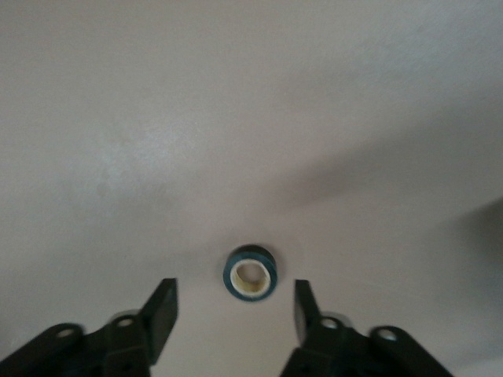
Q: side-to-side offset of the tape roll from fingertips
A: Right by 6 millimetres
